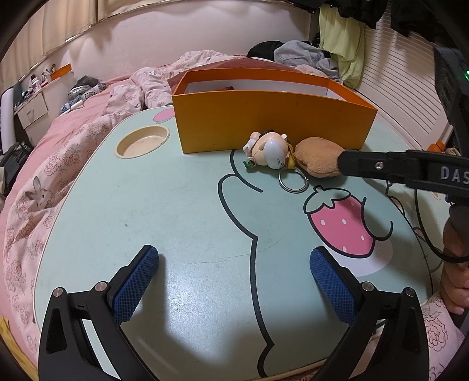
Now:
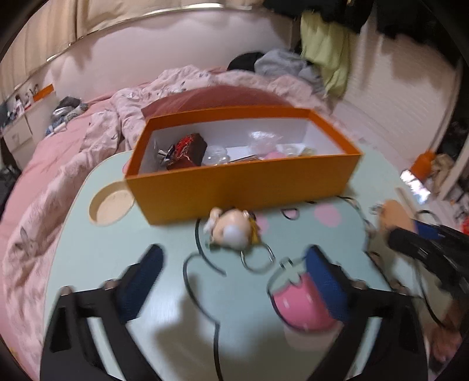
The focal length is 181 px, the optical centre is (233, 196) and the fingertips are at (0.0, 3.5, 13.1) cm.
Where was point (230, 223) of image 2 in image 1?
[271, 139]
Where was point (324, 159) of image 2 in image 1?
[346, 105]
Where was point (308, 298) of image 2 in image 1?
[342, 221]
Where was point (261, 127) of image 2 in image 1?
[288, 89]
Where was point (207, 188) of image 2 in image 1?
[246, 115]
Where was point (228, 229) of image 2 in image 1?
[269, 143]
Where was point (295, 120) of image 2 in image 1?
[317, 86]
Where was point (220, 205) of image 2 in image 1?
[258, 131]
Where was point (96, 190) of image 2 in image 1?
[124, 134]
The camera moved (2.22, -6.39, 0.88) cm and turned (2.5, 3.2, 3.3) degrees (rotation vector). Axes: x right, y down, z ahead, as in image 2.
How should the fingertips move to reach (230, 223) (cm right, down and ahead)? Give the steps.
Same point in image 1: (271, 139)
Lens distortion: small
Without the rotation = (271, 139) rotated by (-2.5, -3.2, -3.3) degrees = (257, 146)
Disparity in y = 146 - 223 = -77 px
Pixels from centre = 146 - 196 = -50 px
Depth = (focal length × move down - pixels from centre × move ahead) / disparity = (181 × (-6.39) - (-50) × 0.88) / (-77) = (-1156.59 - (-44)) / (-77) = -1112.59 / (-77) = 14.4 cm
Right of the camera = (x - centre x) × depth / focal length = (230 - 233) × 14.4 / 181 = -0.2 cm
Down from the camera = (y - centre y) × depth / focal length = (223 - 196) × 14.4 / 181 = 2.1 cm
From the fingertips = (right, down, depth) - fingertips = (-0.2, 2.1, 14.4) - (0.0, 3.5, 13.1) = (-0.2, -1.4, 1.3) cm
Between the fingers? no
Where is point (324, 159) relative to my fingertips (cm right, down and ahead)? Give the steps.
Same point in image 1: (346, 105)
Lens distortion: too large to triangulate
Estimated depth ≈ 14.9 cm
Right of the camera ≈ 8.4 cm
Down from the camera ≈ -3.4 cm
From the fingertips = (right, down, depth) - fingertips = (8.4, -3.4, 14.9) - (0.0, 3.5, 13.1) = (8.4, -6.9, 1.8) cm
Between the fingers? no
